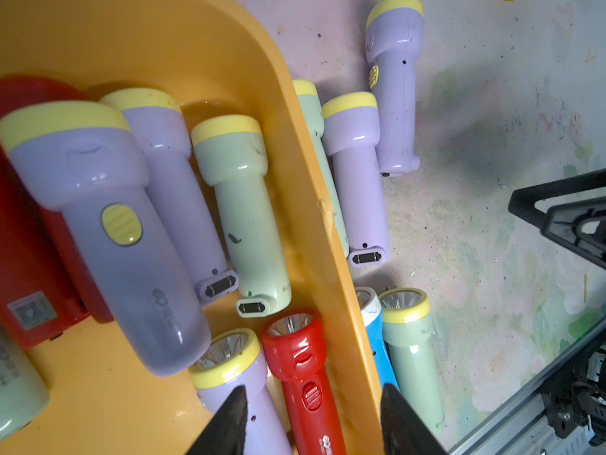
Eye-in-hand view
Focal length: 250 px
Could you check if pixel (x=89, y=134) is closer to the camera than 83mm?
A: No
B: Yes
A
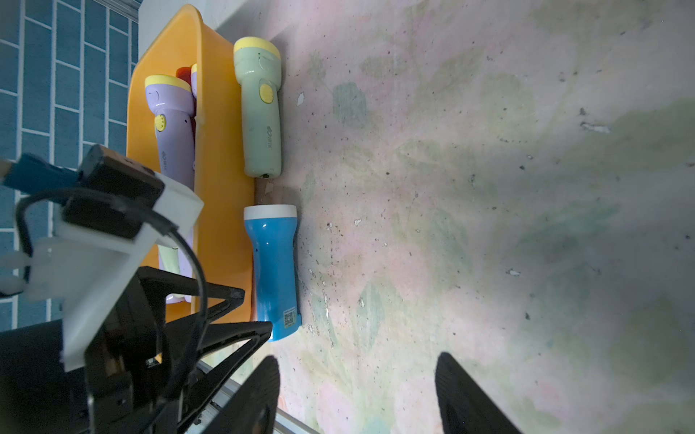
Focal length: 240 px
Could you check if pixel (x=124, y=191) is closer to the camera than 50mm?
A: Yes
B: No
B
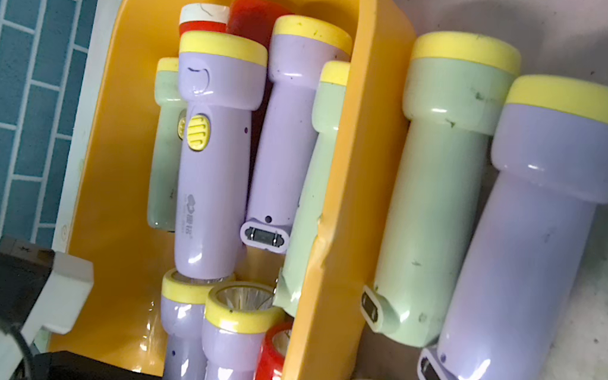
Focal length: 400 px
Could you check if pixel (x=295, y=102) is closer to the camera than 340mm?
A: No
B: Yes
B
